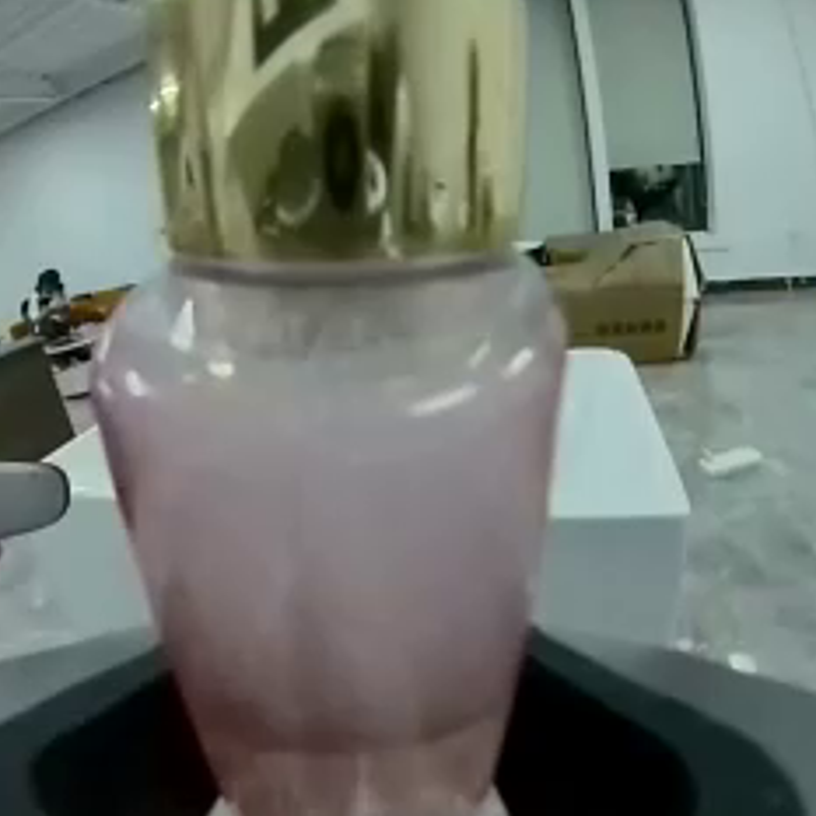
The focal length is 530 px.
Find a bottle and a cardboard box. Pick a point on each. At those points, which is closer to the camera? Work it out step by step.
Bottle: at (330, 393), depth ≈ 6.1 cm
Cardboard box: at (625, 288), depth ≈ 247.2 cm
Depths: 6.1 < 247.2
Closer to the camera: bottle
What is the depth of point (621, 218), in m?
3.809
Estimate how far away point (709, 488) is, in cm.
155.5
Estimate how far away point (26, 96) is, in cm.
448.8
